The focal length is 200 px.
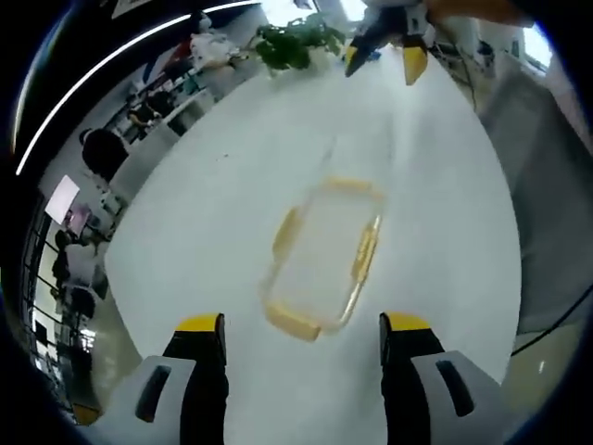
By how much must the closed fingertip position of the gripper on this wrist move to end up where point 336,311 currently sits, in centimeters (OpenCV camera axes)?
(3.9, 4.4, 6.6)

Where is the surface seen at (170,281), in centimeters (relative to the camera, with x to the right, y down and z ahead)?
(-25.2, 11.3, 30.2)

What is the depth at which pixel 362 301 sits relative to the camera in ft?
0.613

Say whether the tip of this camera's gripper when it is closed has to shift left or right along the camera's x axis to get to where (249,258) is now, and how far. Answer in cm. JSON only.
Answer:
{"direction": "left", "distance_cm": 7.1}

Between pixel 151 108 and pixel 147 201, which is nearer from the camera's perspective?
pixel 147 201

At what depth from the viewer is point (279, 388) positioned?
15.8 centimetres

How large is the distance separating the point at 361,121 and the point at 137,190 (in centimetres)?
97.9

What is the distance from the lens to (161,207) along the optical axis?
1.561 ft

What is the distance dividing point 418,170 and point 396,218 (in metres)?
0.094

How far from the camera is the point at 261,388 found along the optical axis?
0.162 meters

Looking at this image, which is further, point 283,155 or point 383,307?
point 283,155

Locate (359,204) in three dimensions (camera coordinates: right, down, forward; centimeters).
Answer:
(7.6, -2.4, 25.1)

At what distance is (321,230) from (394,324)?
6.70 inches

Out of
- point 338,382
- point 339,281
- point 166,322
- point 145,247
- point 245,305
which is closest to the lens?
point 338,382

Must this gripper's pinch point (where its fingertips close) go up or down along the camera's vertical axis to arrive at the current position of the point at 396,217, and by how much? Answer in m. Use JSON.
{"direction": "up", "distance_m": 0.057}

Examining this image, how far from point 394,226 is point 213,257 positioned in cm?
26.9

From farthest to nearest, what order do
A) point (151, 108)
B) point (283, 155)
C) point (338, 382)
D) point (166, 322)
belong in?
point (151, 108) → point (283, 155) → point (166, 322) → point (338, 382)

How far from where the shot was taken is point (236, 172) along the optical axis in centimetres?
39.7

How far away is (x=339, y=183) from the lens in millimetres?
282

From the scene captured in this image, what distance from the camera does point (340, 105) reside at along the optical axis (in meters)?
0.416

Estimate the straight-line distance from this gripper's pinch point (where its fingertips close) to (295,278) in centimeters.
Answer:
10.5

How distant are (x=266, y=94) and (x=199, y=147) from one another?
34.9 centimetres

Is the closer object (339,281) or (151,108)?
(339,281)

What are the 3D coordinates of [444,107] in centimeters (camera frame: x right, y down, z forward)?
(32.5, -26.3, 30.1)

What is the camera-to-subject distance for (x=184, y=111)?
2.504 m

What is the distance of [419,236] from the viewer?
0.199m

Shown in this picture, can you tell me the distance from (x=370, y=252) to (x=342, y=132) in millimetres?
254
